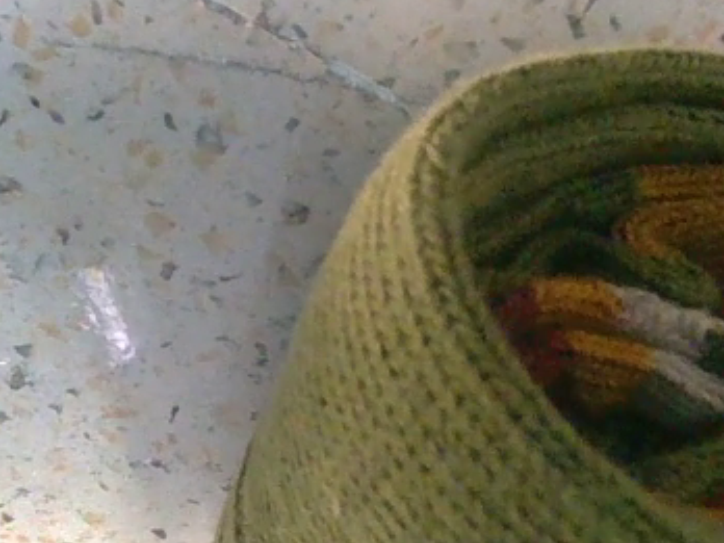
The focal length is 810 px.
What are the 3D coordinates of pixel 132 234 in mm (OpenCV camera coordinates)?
(-30, -5, 104)

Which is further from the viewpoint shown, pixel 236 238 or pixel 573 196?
pixel 236 238

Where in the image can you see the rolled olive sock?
(552, 408)

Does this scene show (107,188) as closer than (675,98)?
No

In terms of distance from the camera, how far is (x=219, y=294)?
0.359 feet

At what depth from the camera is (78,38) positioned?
3.49 inches

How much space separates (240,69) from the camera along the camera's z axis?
0.298 feet

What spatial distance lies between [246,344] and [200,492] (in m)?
0.034

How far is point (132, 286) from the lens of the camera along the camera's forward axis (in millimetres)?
108

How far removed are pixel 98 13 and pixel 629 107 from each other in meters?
0.056

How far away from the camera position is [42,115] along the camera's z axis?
94 mm

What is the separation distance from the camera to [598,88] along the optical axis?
75 mm

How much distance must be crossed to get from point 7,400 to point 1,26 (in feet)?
0.195

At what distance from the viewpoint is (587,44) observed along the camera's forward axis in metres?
0.089

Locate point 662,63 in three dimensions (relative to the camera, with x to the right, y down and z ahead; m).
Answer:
(0.028, -0.019, 0.077)

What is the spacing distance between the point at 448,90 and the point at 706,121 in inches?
1.08

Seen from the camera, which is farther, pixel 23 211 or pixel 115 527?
pixel 115 527

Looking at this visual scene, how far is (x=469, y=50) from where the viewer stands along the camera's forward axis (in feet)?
0.294
